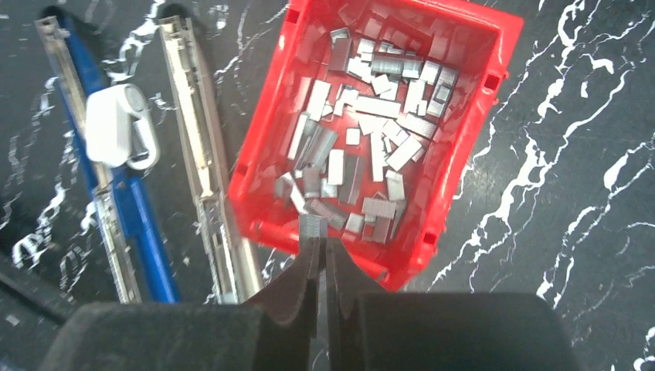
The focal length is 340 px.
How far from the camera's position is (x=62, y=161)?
29.2 cm

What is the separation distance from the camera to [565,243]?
0.824ft

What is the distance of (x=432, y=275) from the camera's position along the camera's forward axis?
0.871ft

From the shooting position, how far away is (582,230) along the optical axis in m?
0.249

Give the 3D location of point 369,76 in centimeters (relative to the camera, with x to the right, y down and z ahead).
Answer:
(3.1, -8.4, 24.9)

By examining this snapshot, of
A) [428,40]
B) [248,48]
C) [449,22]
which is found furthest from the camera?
[248,48]

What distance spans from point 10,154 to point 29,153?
19 millimetres

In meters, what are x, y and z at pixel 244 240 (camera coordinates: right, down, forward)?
(-0.068, 0.042, 0.271)

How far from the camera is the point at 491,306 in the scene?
4.1cm

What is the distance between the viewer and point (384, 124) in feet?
0.831

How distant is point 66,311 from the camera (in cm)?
32.5

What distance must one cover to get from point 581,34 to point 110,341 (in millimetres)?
311

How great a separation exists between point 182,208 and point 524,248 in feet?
0.911

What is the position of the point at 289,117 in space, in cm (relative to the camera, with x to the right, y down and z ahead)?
(-2.6, -4.9, 22.9)

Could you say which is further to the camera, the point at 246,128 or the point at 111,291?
the point at 111,291

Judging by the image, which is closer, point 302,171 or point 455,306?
point 455,306

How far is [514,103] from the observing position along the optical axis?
24.5 centimetres

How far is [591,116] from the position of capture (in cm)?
24.0

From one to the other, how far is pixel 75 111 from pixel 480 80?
0.288 meters

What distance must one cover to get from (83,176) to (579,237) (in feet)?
1.345

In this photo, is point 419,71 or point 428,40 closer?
point 428,40

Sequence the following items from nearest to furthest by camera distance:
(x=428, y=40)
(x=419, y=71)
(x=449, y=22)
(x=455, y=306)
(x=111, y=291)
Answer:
1. (x=455, y=306)
2. (x=449, y=22)
3. (x=428, y=40)
4. (x=419, y=71)
5. (x=111, y=291)

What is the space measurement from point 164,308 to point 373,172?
0.215 meters
